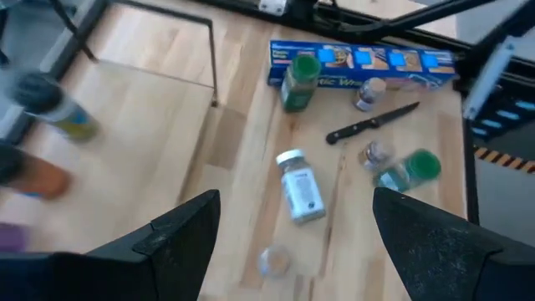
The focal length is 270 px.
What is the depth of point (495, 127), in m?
0.677
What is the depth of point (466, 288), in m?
0.062
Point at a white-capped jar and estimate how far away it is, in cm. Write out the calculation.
Position in the image: (298, 186)
Edges: (288, 150), (310, 220)
Apparent size = sqrt((310 - 288)^2 + (220 - 150)^2) = 73 px
Physical size: about 10.9 cm
Distance from the camera = focal length * physical size / apparent size = 270 * 10.9 / 73 = 40.3 cm
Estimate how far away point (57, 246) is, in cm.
32.7
